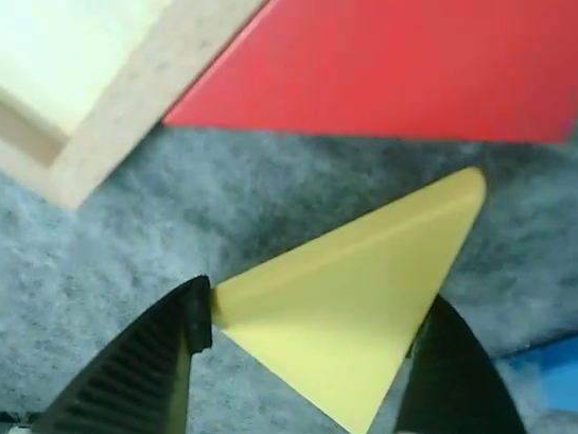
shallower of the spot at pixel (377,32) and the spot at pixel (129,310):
spot at pixel (377,32)
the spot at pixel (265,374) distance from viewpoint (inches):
6
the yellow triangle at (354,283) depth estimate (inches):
4
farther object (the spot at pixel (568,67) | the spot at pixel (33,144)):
spot at pixel (33,144)
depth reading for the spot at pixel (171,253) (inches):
5
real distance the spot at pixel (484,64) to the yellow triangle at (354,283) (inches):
2
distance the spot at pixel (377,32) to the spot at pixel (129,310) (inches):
4
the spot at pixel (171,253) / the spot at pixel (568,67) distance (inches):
4
